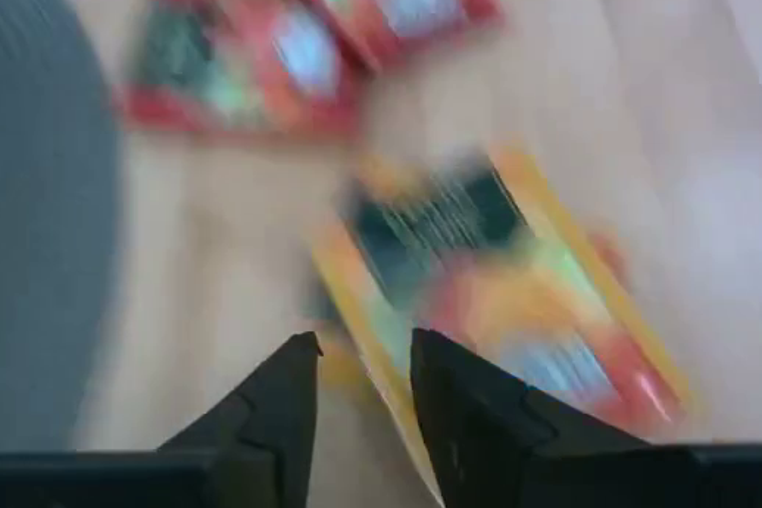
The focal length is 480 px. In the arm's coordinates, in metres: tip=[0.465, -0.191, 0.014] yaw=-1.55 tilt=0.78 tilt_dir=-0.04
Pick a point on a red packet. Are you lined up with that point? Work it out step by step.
Red packet: at (241, 71)
Where the gripper would land if lowered straight down: (357, 349)
Error right in the image: about -0.034 m
Error up in the image: about 0.092 m
Image right, in the arm's axes = (cos(yaw), sin(yaw)) = (cos(-1.55), sin(-1.55)) = (0.021, -1.000)
Image up, in the arm's axes = (-sin(yaw), cos(yaw)) = (1.000, 0.021)
Move = error right * image right + error up * image up = -0.034 * (0.021, -1.000) + 0.092 * (1.000, 0.021) = (0.091, 0.036) m
Goal = tip + move = (0.465, -0.191) + (0.091, 0.036) = (0.556, -0.155) m
Length of the move = sqrt(0.091^2 + 0.036^2) = 0.098 m
Lined up (within 0.02 m)? 0.098 >= 0.02, so no
